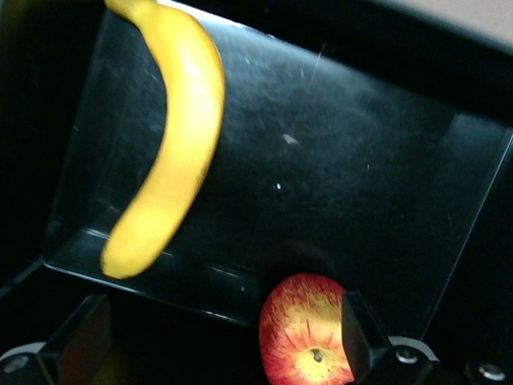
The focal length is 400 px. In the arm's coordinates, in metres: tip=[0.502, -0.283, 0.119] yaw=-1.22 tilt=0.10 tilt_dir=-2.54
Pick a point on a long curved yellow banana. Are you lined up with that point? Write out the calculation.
Long curved yellow banana: at (183, 50)
Spot straight below the gripper: (234, 206)
Error right in the image ≈ -0.026 m
Error up in the image ≈ 0.110 m
Image right, in the arm's axes = (cos(yaw), sin(yaw)) = (cos(-1.22), sin(-1.22)) = (0.344, -0.939)
Image up, in the arm's axes = (-sin(yaw), cos(yaw)) = (0.939, 0.344)
Move = error right × image right + error up × image up = -0.026 × (0.344, -0.939) + 0.110 × (0.939, 0.344) = (0.094, 0.062) m
Target = tip + move = (0.502, -0.283) + (0.094, 0.062) = (0.596, -0.221) m
Length of the move = √(0.094² + 0.062²) = 0.113 m
Lined up (within 0.02 m)? 0.113 ≥ 0.02, so no
